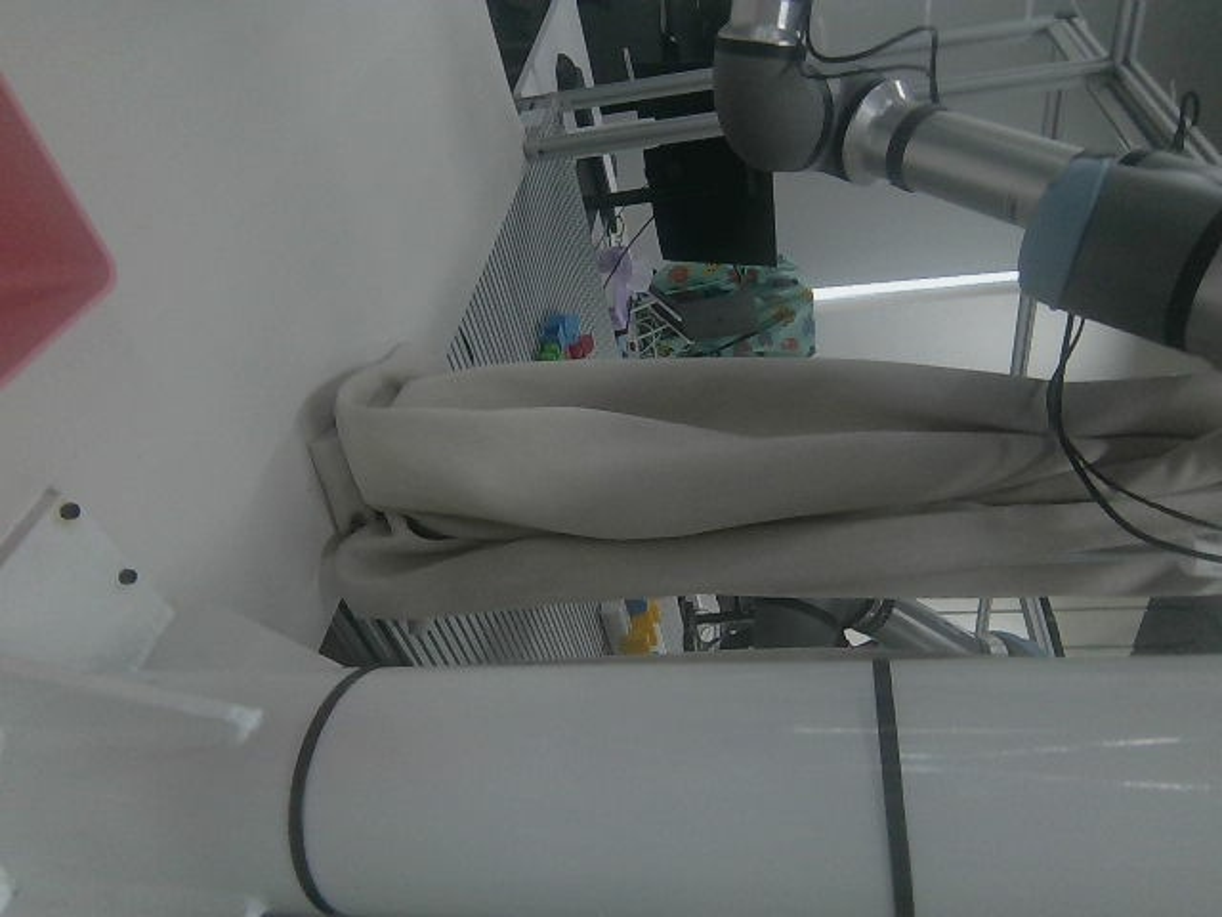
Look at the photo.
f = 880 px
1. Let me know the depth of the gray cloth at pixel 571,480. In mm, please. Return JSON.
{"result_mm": 738}
